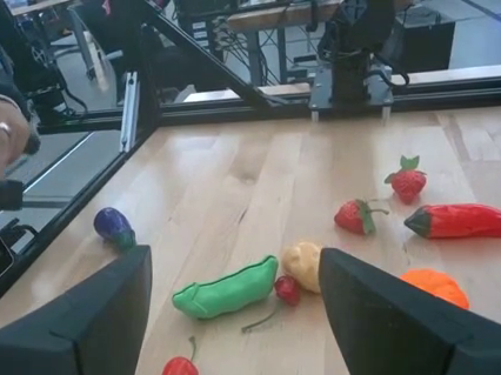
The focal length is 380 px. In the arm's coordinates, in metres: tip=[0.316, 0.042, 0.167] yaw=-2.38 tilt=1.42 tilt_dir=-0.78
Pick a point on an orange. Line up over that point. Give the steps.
Orange: pixel (432, 281)
Going straight down, the gripper lands: below the picture
Error right in the picture ≈ 0.134 m
Error up in the picture ≈ 0.123 m
Picture right, in the arm's axes = (cos(yaw), sin(yaw)) = (cos(-2.38), sin(-2.38)) = (-0.724, -0.690)
Picture up, in the arm's axes = (-sin(yaw), cos(yaw)) = (0.690, -0.724)
Move = error right × picture right + error up × picture up = 0.134 × (-0.724, -0.690) + 0.123 × (0.690, -0.724) = (-0.012, -0.182) m
Goal = tip + move = (0.316, 0.042) + (-0.012, -0.182) = (0.304, -0.140) m
Length of the move = √((-0.012)² + (-0.182)²) = 0.182 m
Lined up before moving (within 0.02 m)? 0.182 ≥ 0.02, so no
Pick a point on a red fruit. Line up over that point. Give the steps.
Red fruit: pixel (408, 180)
Going straight down, the gripper lands: below the picture
Error right in the picture ≈ 0.189 m
Error up in the picture ≈ 0.278 m
Picture right, in the arm's axes = (cos(yaw), sin(yaw)) = (cos(-2.38), sin(-2.38)) = (-0.724, -0.690)
Picture up, in the arm's axes = (-sin(yaw), cos(yaw)) = (0.690, -0.724)
Move = error right × picture right + error up × picture up = 0.189 × (-0.724, -0.690) + 0.278 × (0.690, -0.724) = (0.055, -0.332) m
Goal = tip + move = (0.316, 0.042) + (0.055, -0.332) = (0.371, -0.290) m
Length of the move = √(0.055² + (-0.332)²) = 0.337 m
Lined up before moving (within 0.02 m)? 0.337 ≥ 0.02, so no
